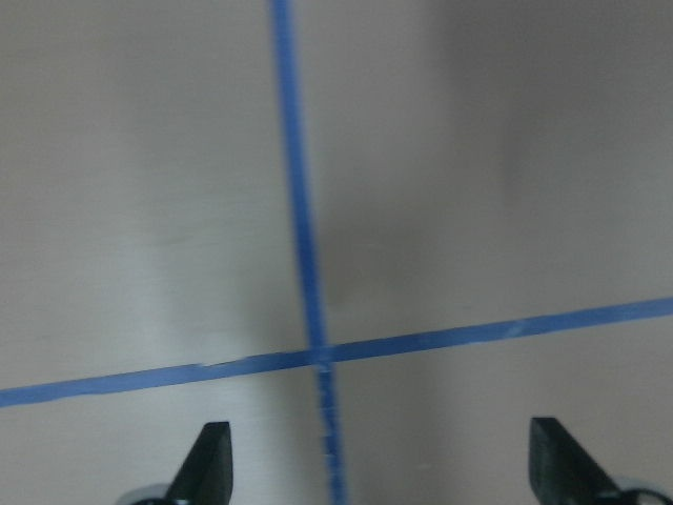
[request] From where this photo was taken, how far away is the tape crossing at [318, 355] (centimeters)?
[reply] About 25.6 cm
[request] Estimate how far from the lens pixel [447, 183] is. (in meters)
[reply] About 0.243 m
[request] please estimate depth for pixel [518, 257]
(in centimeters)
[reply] About 25.2 cm
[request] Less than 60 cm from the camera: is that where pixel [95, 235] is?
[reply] Yes
